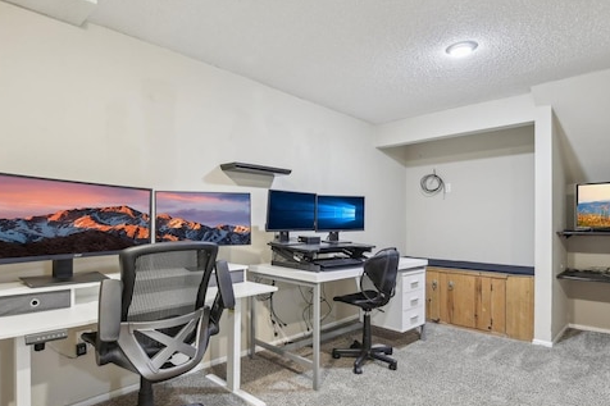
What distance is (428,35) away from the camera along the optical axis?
2659mm

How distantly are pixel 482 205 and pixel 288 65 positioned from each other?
2.91m

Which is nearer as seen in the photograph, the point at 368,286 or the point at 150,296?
the point at 150,296

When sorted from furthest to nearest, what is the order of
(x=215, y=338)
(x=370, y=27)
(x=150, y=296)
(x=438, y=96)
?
(x=438, y=96)
(x=215, y=338)
(x=370, y=27)
(x=150, y=296)

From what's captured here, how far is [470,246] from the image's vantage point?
4693 mm

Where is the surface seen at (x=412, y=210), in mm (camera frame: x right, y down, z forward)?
(1436, 117, 5203)

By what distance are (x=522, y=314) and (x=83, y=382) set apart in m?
3.76

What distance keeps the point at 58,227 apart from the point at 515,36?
3066 mm

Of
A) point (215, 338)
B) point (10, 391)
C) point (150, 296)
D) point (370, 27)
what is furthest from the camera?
point (215, 338)

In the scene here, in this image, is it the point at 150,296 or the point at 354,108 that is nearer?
the point at 150,296

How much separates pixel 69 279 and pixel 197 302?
0.74 m

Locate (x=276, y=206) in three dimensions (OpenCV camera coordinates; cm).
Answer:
(-23, 4, 305)

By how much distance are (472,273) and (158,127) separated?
132 inches

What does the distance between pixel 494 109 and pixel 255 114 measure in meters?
2.41

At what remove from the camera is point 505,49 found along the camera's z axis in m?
2.86

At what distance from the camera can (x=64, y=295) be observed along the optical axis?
1871mm

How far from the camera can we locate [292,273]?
2.83 m

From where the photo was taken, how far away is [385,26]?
254 cm

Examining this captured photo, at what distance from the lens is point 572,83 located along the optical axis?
3.43 metres

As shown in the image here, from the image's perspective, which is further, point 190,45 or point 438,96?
point 438,96

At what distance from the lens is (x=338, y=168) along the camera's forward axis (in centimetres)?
425

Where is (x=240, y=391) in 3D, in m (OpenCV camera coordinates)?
(-0.44, 1.27, 2.48)

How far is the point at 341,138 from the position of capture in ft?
14.2
